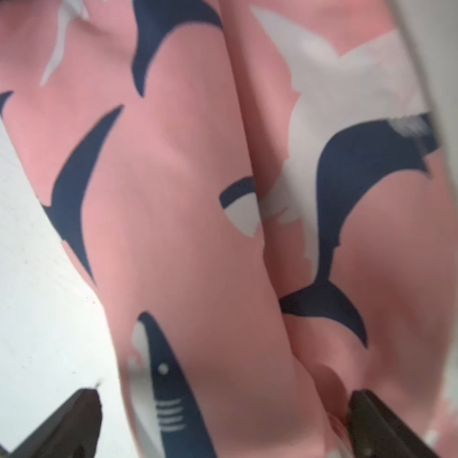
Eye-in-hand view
How far vertically does the pink shorts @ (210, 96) sit from the gripper's forward line, in the gripper's own frame?
1: down by 0.08 metres
2: up by 0.08 metres
-> 2: up by 0.08 metres
What distance along the pointing axis separates the jaws from the pink shorts?
1: 0.05 metres
2: 0.03 metres
3: 0.02 metres
4: 0.07 metres
-> 1: 0.05 metres
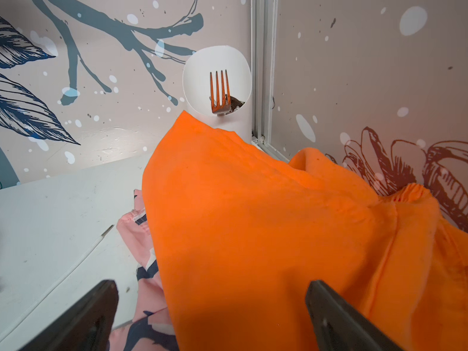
What distance along the pointing axis separates the jaws from the cloth @ (260, 225)?
1: 0.04 metres
2: 0.07 metres
-> 2: 0.07 metres
